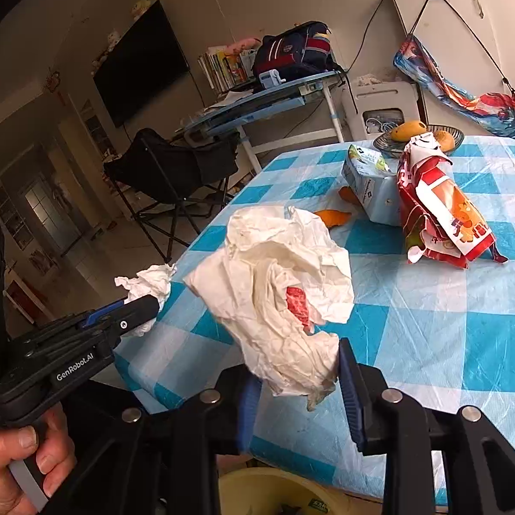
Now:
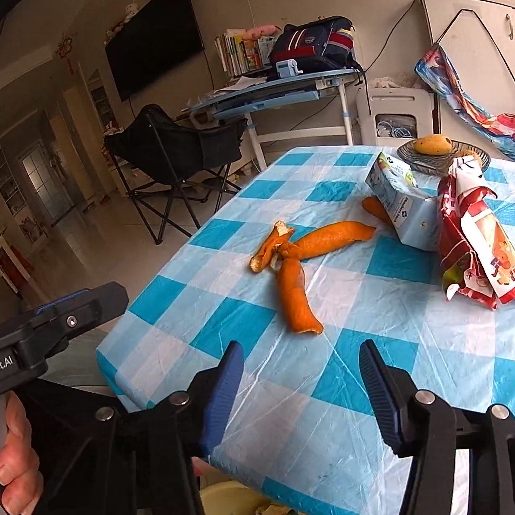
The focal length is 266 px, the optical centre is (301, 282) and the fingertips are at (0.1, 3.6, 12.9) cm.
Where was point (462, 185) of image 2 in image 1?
[415, 158]
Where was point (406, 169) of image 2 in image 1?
[378, 157]
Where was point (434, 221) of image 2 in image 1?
[397, 197]
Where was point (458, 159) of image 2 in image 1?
[416, 137]
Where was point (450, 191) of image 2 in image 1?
[405, 166]
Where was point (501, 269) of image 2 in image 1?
[463, 228]
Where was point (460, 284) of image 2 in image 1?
[419, 246]
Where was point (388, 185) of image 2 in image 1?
[355, 172]
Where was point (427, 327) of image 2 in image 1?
[397, 292]
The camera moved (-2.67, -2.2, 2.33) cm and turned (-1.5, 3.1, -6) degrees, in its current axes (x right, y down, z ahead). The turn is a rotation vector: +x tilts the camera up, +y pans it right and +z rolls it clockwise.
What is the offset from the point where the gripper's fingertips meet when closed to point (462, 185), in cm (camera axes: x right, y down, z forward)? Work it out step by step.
In image 1: (415, 158)
Lens distortion: too large to triangulate
Depth ~ 15.6 cm
Right of the camera ~ 11.6 cm
Down from the camera ~ -7.0 cm
From the fingertips = (right, down, depth) - fingertips = (11.6, -7.0, 15.6) - (0.1, 3.6, 12.9) = (11.5, -10.6, 2.7) cm
If I closed now, would that point be between the fingertips? no
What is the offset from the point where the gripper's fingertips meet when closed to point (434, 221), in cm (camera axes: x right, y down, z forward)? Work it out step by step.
In image 1: (397, 197)
Lens distortion: too large to triangulate
Depth ~ 18.9 cm
Right of the camera ~ 10.6 cm
Down from the camera ~ -4.8 cm
From the fingertips = (right, down, depth) - fingertips = (10.6, -4.8, 18.9) - (0.1, 3.6, 12.9) = (10.5, -8.4, 6.0) cm
If I closed now, would that point be between the fingertips? no
